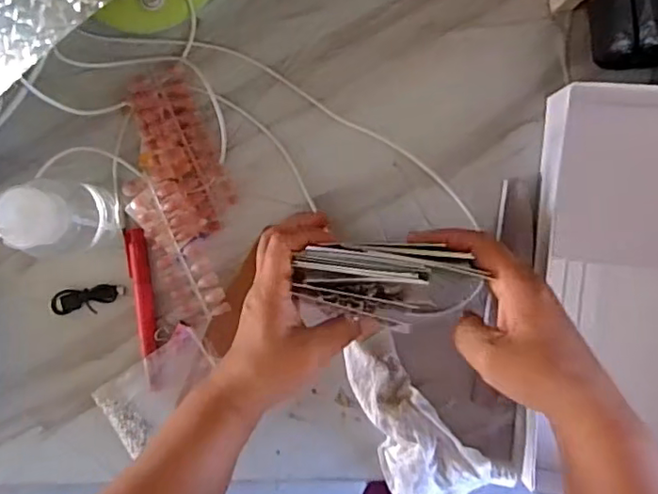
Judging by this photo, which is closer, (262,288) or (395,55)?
(262,288)

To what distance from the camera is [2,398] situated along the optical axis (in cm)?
50.9

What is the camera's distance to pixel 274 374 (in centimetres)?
39.5

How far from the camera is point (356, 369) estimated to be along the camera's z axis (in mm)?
488

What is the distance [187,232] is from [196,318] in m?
0.07

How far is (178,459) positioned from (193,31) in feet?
1.11

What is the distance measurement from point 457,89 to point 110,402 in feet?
1.29

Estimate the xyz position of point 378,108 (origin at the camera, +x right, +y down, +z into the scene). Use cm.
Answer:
(3.9, -11.6, 49.4)

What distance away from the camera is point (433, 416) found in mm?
471

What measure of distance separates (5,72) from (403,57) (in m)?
0.31

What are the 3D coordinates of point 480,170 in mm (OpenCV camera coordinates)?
(118, -63, 495)

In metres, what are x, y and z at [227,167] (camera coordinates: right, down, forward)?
(-0.087, -0.068, 0.488)

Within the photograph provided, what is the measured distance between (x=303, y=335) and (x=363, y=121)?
0.640ft

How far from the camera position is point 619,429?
37.4 cm

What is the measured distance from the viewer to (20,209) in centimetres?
38.6

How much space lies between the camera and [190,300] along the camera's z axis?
49.3cm

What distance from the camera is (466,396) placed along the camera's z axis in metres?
0.50

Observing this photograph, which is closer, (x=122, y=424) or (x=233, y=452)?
(x=233, y=452)

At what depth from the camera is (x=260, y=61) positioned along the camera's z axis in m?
0.49

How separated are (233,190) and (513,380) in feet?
0.82

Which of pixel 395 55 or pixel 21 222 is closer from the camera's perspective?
pixel 21 222
